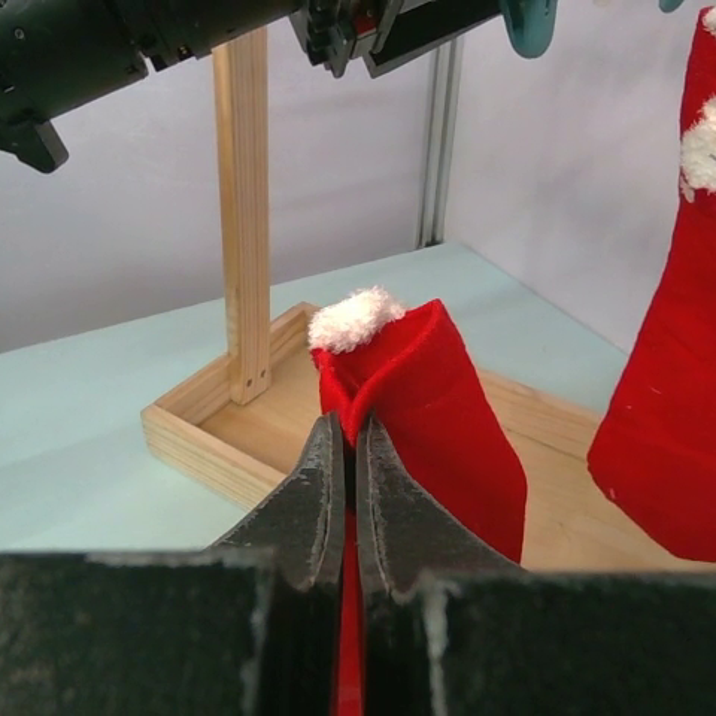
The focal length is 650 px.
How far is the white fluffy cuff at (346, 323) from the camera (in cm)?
16.9
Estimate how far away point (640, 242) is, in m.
0.695
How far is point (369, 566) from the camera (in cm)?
7.1
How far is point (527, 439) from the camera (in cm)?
62.0
